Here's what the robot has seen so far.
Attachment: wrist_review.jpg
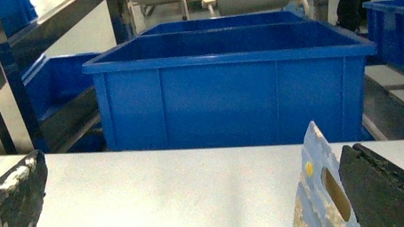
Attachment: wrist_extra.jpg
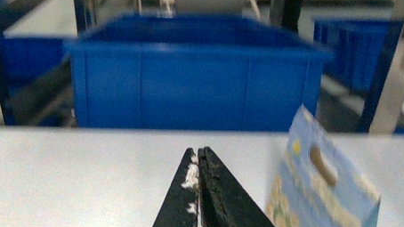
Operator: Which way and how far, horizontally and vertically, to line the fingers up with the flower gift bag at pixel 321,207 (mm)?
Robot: right: 132 mm and down: 193 mm
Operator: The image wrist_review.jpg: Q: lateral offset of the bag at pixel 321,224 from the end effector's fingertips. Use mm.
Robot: right: 121 mm
